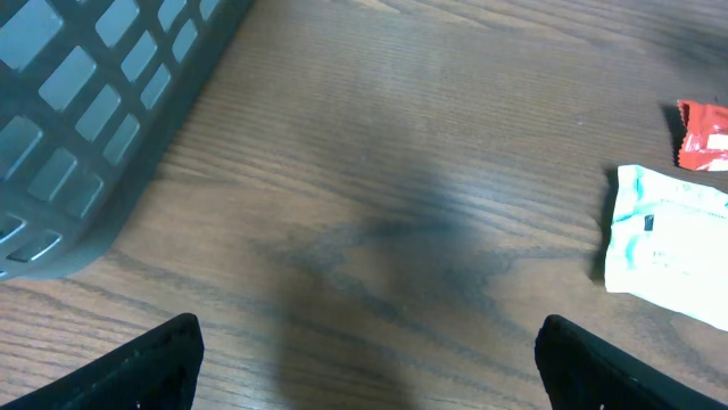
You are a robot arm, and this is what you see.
Based on this photo, what's the distance between the spot at pixel column 667, row 355 and the spot at pixel column 201, row 16?
[1] 13 inches
[2] 27 inches
1
I'm trying to tell which is farther from the camera, the spot at pixel column 553, row 97 or the spot at pixel column 201, row 16.
[1] the spot at pixel column 553, row 97
[2] the spot at pixel column 201, row 16
1
Which is further off, the spot at pixel column 416, row 30 or the spot at pixel column 627, row 224?
[1] the spot at pixel column 416, row 30
[2] the spot at pixel column 627, row 224
1
Roughly how far is the spot at pixel column 585, row 349 from the spot at pixel column 416, row 30 in the actual scene?
[1] 23 inches
[2] 3 inches
[3] 6 inches
[4] 11 inches
4
Measure the spot at pixel column 553, row 97 to the spot at pixel column 627, row 224, straight line.
[1] 4 inches
[2] 3 inches
1
